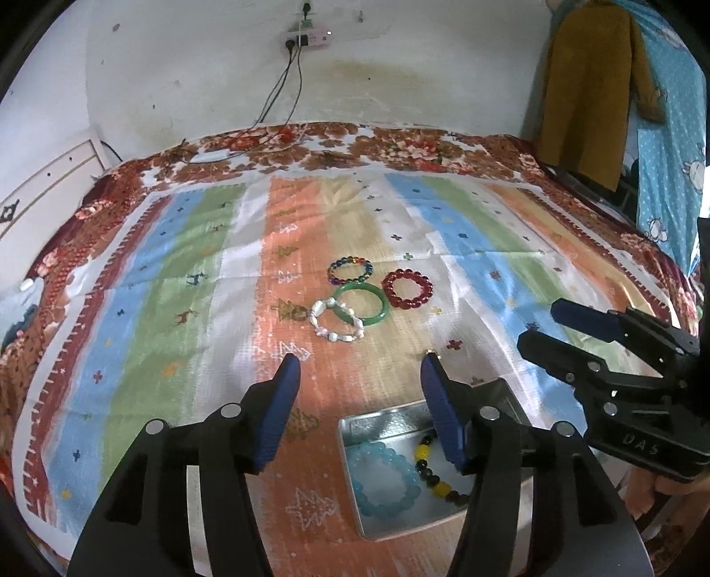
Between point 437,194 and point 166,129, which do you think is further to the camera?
point 166,129

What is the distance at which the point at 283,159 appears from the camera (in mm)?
767

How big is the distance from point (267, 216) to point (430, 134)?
82.8cm

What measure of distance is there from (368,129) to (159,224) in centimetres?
79.9

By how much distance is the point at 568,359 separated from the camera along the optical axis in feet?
0.335

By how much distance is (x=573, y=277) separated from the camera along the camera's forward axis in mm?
442

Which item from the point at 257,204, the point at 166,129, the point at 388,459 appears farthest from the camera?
the point at 166,129

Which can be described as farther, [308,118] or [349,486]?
[308,118]

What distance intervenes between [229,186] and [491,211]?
68.5 cm

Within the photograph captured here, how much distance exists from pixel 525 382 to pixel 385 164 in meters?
0.733

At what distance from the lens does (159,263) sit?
0.380 metres

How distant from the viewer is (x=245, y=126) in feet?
2.786

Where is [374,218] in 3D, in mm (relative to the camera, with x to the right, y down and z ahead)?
(28, -145, 517)

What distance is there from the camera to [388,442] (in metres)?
0.216

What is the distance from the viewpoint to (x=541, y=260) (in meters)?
0.474

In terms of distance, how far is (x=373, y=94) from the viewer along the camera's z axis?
871 mm

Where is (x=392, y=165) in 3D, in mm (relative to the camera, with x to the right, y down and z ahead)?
(102, -397, 782)
